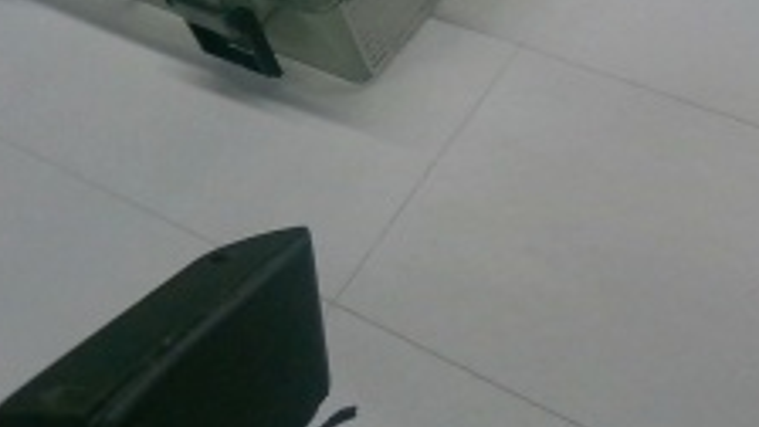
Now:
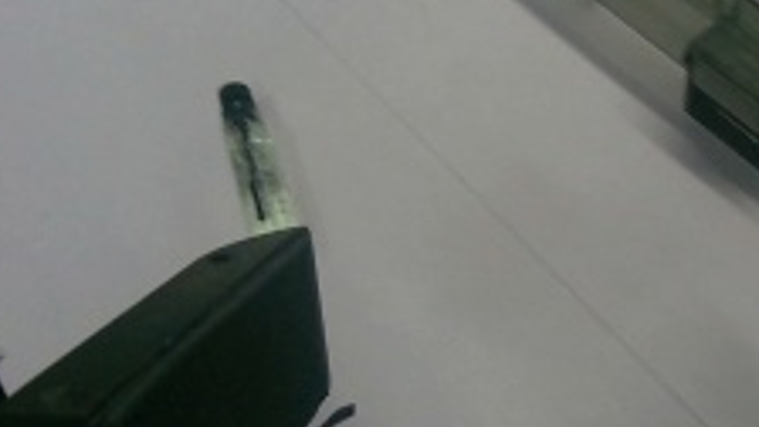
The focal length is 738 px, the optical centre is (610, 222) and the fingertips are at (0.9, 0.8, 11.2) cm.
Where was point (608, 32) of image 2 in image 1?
[149, 18]
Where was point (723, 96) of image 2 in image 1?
[204, 21]
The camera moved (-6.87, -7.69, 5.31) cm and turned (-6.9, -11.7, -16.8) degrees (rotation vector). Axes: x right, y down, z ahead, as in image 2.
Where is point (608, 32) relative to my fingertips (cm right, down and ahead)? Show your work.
In image 1: (149, 18)
Lens distortion: small
With the camera's turn undone = (149, 18) rotated by (6.9, 11.7, 16.8) degrees = (403, -157)
Parallax in x = 403 − 608 = -205 px
Pixels from centre = 403 − 610 = -207 px
Depth = (focal length × move right − pixels from centre × move ahead) / parallax = (738 × (-6.87) − (-207) × 5.31) / (-205) = (-5070.06 − (-1099.17)) / (-205) = -3970.89 / (-205) = 19.4 cm
Right of the camera = (x − centre x) × depth / focal length = (608 − 610) × 19.4 / 738 = -0.1 cm
Down from the camera = (y − centre y) × depth / focal length = (32 − 222) × 19.4 / 738 = -5.0 cm
From the fingertips = (right, down, depth) − fingertips = (-0.1, -5.0, 19.4) − (0.9, 0.8, 11.2) = (-1.0, -5.8, 8.2) cm
Between the fingers? no
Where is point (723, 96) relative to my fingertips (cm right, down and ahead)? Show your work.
In image 1: (204, 21)
Lens distortion: small
With the camera's turn undone = (204, 21) rotated by (6.9, 11.7, 16.8) degrees = (450, -143)
Parallax in x = 450 − 723 = -273 px
Pixels from centre = 450 − 610 = -160 px
Depth = (focal length × move right − pixels from centre × move ahead) / parallax = (738 × (-6.87) − (-160) × 5.31) / (-273) = (-5070.06 − (-849.6)) / (-273) = -4220.46 / (-273) = 15.5 cm
Right of the camera = (x − centre x) × depth / focal length = (723 − 610) × 15.5 / 738 = 2.4 cm
Down from the camera = (y − centre y) × depth / focal length = (96 − 222) × 15.5 / 738 = -2.6 cm
From the fingertips = (right, down, depth) − fingertips = (2.4, -2.6, 15.5) − (0.9, 0.8, 11.2) = (1.5, -3.4, 4.3) cm
Between the fingers? no
